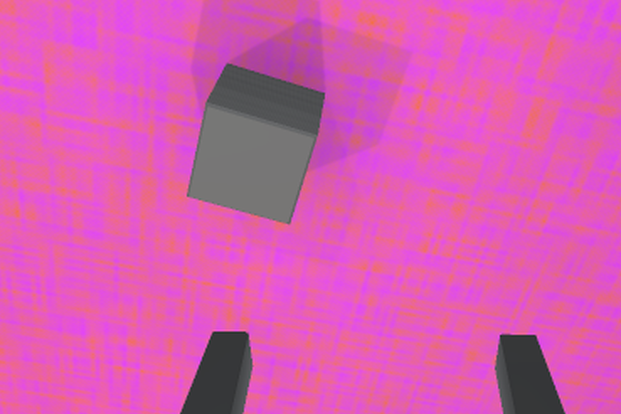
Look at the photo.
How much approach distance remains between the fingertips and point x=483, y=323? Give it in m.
~0.100 meters
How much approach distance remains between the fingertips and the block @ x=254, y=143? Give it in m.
~0.073 meters
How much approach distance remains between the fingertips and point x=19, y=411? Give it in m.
~0.099 meters
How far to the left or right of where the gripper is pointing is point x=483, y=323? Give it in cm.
right 4.1 centimeters
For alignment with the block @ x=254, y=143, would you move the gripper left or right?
left
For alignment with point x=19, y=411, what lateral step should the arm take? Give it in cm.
left 15.0 centimeters
